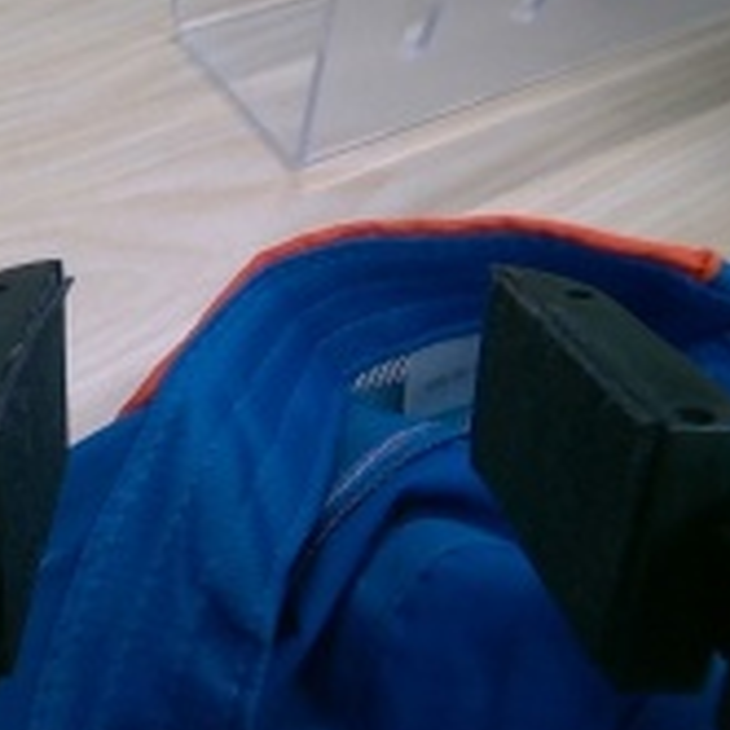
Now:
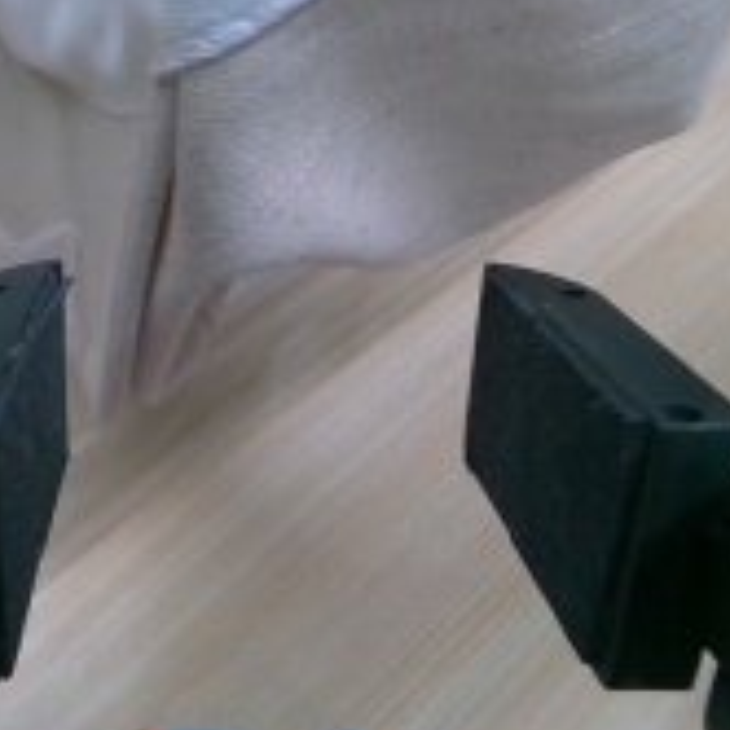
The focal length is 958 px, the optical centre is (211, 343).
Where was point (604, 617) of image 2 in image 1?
on the gripper
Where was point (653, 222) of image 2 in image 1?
out of view
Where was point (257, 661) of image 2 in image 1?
hidden
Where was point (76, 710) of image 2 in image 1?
hidden
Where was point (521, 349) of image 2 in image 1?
on the gripper
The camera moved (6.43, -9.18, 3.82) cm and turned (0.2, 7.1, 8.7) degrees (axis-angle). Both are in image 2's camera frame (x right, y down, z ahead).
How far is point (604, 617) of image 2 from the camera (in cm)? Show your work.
In image 1: it moves with the camera, so can't triangulate
Estimated depth ≈ 8.2 cm
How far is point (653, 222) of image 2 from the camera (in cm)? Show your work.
In image 1: out of view, so can't triangulate
Estimated depth ≈ 30.2 cm
